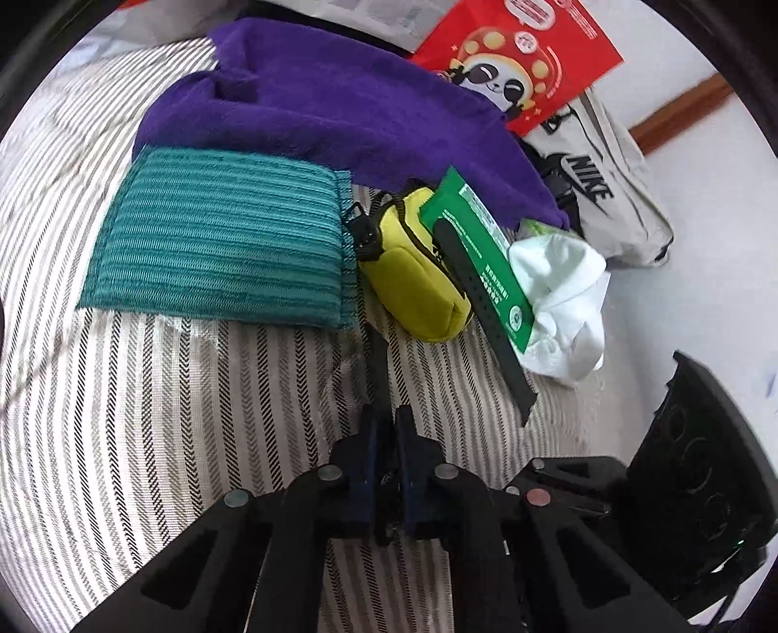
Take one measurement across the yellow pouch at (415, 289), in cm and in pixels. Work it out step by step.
Physical size ≈ 7.0 cm
Opposite edges: (387, 202), (433, 342)
Apparent size = √((433 - 387)² + (342 - 202)²) = 147 px
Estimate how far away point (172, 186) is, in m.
0.09
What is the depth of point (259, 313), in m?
0.10
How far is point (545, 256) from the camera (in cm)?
18.1
